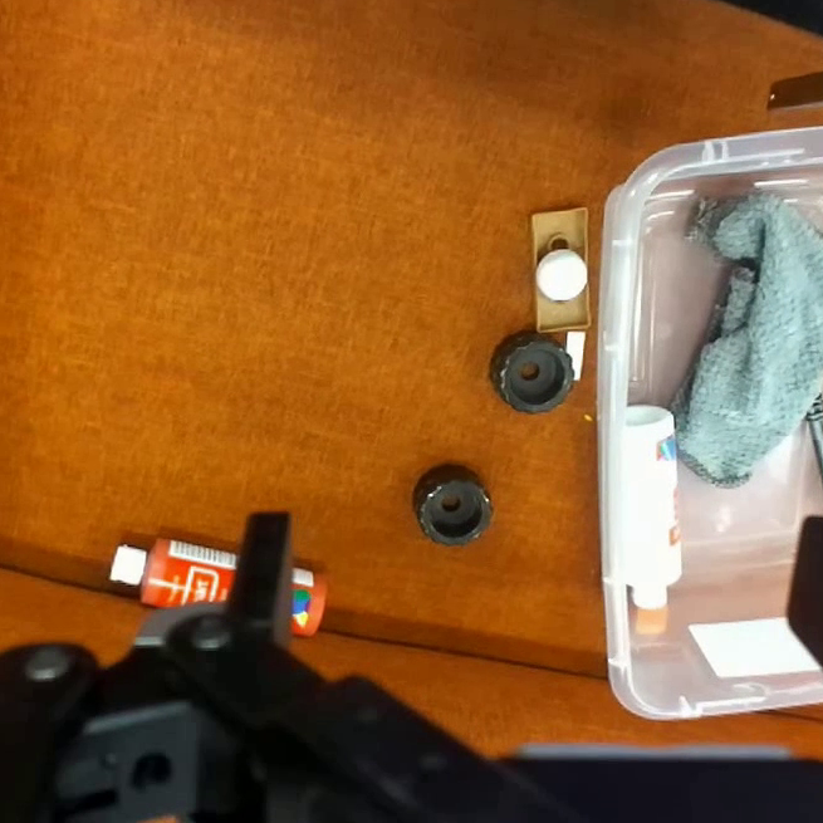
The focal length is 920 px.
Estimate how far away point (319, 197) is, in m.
0.670
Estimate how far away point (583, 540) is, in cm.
77.6
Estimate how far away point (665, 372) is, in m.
0.726
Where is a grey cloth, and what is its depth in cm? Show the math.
Location: (754, 382)
Edges: (752, 471), (783, 203)
Apparent size = sqrt((783 - 752)**2 + (471 - 203)**2) = 270 px
Real size ~ 20.4 cm
Depth = focal length * real size / apparent size = 920 * 20.4 / 270 = 69.5 cm
